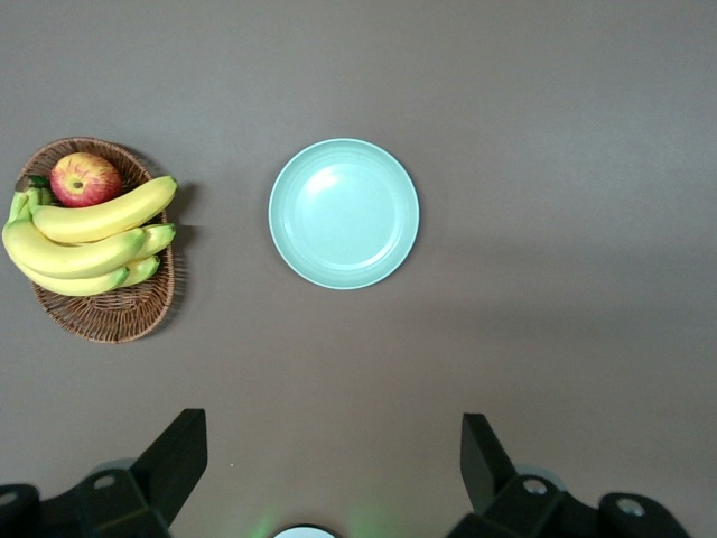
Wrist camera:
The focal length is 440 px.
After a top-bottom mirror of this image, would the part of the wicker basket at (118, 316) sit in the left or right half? left
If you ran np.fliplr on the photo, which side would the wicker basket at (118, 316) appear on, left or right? right
